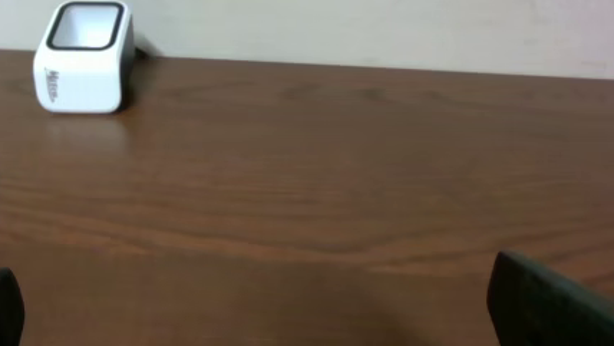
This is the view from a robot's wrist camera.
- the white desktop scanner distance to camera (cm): 46.3
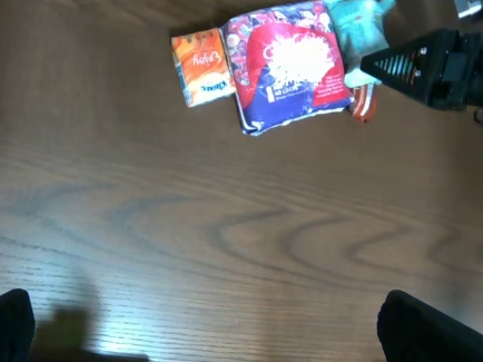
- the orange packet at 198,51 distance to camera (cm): 38.5
